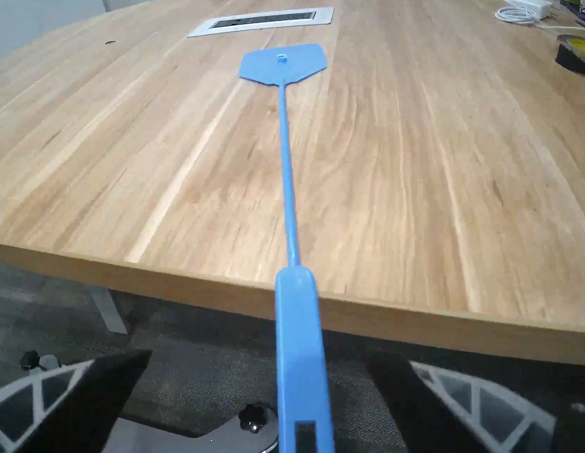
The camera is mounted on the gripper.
3D distance between the point at <345, 270> and the point at <411, 173> = 10.2 centimeters
range to the point at <394, 98> = 33.6 centimeters
estimated depth of the point at <513, 114> = 30.4 centimeters
nearer to lens (the point at <345, 270> / the point at <411, 173>) = the point at <345, 270>
depth of the point at <6, 224> = 25.4 centimeters
measured depth of the point at <377, 277> = 18.8 centimeters
the point at <415, 277> camera range = 18.7 centimeters
